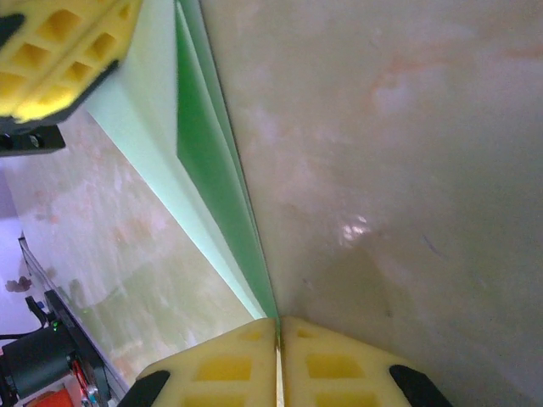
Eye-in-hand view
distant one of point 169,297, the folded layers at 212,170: Point 169,297.
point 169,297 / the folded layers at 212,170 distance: 8.2 centimetres.
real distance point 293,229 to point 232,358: 3.2 centimetres.
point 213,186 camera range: 10.1 centimetres.
